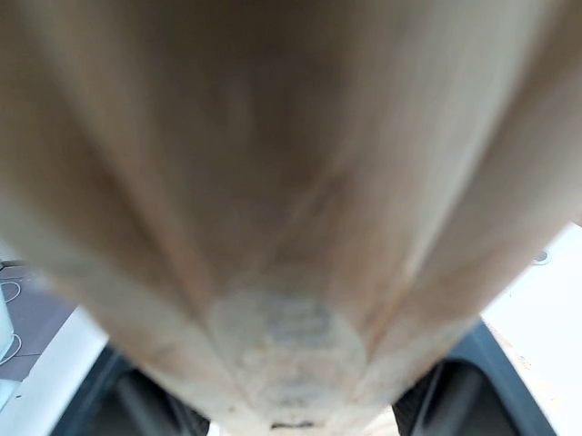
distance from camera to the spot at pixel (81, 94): 35mm
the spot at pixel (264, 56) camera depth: 40mm
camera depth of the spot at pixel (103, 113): 35mm
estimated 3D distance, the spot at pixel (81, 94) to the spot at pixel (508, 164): 62mm
